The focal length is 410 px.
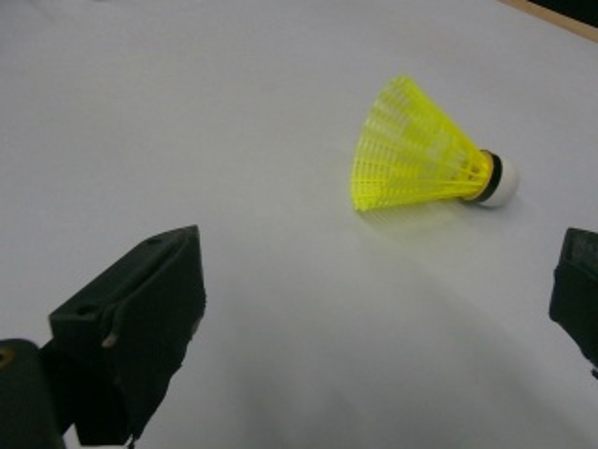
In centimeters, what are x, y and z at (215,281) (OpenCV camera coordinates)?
(-3.5, 2.4, 17.7)

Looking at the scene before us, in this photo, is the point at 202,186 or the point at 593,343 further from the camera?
the point at 202,186

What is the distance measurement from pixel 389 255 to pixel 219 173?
0.099 metres

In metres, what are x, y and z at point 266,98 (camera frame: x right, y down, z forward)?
(-0.020, -0.081, 0.264)

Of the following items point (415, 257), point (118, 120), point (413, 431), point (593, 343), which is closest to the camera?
point (593, 343)

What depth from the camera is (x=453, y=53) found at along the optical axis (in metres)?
0.317

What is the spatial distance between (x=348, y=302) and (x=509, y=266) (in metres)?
0.080

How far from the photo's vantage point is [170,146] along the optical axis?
0.759ft

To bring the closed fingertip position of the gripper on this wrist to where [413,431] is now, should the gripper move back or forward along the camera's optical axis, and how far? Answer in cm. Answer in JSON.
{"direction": "forward", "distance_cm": 2.7}

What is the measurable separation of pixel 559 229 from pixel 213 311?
0.176 metres

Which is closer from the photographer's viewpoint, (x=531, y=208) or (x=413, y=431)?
(x=413, y=431)

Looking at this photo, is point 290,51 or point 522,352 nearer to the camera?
point 522,352

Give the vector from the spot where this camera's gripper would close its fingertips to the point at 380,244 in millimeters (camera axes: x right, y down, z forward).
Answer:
(20, 3, 79)

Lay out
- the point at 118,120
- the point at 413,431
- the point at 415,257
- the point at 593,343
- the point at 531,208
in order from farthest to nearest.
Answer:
the point at 118,120, the point at 531,208, the point at 415,257, the point at 413,431, the point at 593,343

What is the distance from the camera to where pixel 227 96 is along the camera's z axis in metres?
0.264

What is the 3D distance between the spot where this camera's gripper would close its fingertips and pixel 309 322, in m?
0.065

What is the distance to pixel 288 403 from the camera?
5.71 inches

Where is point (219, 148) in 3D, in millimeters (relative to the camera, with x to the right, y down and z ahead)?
(-44, -42, 231)

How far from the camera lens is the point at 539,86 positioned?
0.949 ft

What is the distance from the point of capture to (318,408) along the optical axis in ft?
0.471

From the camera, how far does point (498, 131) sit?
0.823 feet

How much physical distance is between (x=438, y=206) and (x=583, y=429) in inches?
4.46

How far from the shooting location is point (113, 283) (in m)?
0.070

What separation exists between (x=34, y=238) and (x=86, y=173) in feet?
0.142

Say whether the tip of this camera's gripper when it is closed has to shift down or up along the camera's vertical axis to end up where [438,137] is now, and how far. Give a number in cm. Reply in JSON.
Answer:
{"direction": "up", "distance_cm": 4.7}

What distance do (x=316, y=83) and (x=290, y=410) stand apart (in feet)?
0.693

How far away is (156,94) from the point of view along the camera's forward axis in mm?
263
